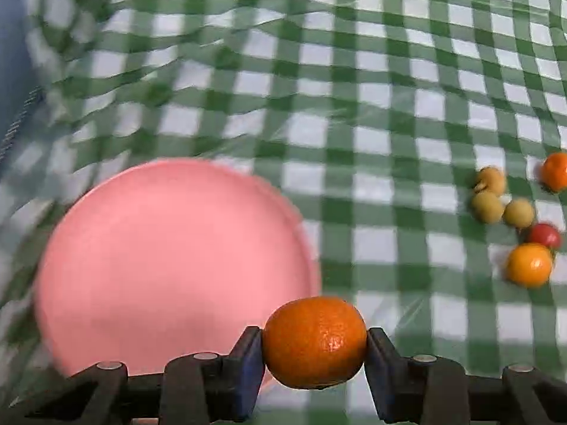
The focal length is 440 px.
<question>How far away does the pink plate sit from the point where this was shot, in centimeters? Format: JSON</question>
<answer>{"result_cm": 30.8}</answer>
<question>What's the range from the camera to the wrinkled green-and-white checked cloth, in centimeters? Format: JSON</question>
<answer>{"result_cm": 47.8}</answer>
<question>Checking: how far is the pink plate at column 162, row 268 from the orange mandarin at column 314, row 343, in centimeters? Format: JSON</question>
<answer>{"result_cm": 21.4}</answer>
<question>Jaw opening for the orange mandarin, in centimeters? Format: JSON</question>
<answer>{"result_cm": 3.1}</answer>
